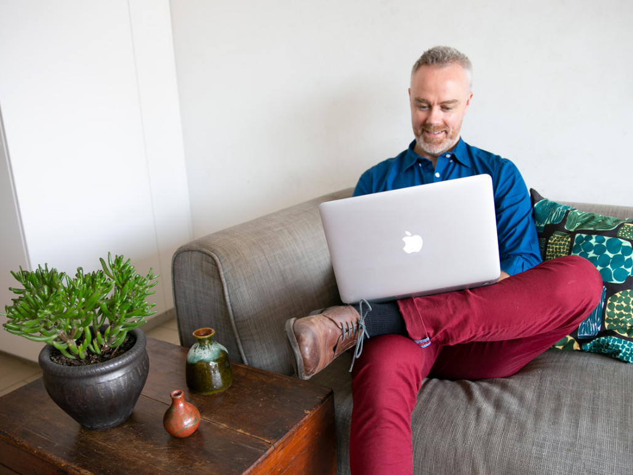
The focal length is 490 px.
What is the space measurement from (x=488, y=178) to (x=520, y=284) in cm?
30

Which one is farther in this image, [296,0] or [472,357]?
[296,0]

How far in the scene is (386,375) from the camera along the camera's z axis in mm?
1071

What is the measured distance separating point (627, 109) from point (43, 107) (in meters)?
2.14

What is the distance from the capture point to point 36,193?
198 centimetres

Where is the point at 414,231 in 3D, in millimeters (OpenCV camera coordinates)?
(219, -14, 1070)

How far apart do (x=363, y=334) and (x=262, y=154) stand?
136 cm

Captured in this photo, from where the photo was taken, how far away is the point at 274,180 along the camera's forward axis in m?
2.33

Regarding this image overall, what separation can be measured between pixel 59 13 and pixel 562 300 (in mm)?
2092

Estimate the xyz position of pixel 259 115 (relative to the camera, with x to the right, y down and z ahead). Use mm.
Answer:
(-263, -570, 2291)

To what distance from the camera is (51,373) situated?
3.05 ft

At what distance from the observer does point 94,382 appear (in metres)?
0.93

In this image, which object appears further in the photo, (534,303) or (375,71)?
(375,71)

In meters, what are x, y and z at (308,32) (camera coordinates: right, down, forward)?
(-0.03, -0.87, 2.06)

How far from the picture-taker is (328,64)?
204cm

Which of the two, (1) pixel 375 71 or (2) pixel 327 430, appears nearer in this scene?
(2) pixel 327 430

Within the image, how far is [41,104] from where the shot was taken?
6.45 ft

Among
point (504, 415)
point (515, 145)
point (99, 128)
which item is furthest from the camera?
point (99, 128)

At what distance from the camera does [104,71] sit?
218cm

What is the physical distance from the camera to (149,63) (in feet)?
7.76

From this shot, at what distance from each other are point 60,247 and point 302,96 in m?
1.20

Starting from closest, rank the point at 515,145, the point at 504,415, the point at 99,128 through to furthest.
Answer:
1. the point at 504,415
2. the point at 515,145
3. the point at 99,128

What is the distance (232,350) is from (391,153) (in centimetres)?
107
